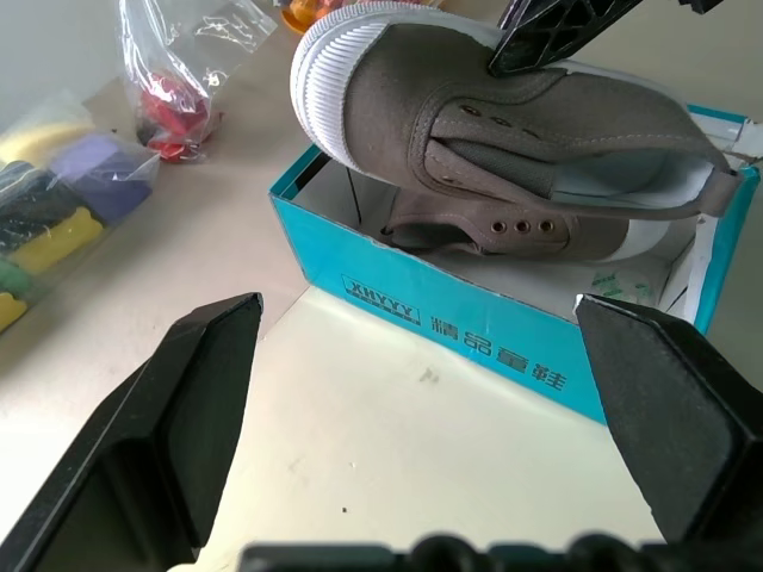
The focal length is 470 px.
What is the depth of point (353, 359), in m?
0.297
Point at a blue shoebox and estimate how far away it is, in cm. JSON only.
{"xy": [502, 312], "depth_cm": 22.5}
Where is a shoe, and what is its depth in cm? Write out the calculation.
Location: (396, 94)
Endpoints: (295, 59), (732, 196)
Size in the image = √((732 − 295)² + (196 − 59)²) = 458 px
Physical size ≈ 17.0 cm
Distance from the camera = focal length × physical size / size in the image = 470 × 17.0 / 458 = 17.4 cm
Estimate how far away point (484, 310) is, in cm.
23.3
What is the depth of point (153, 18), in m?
0.346
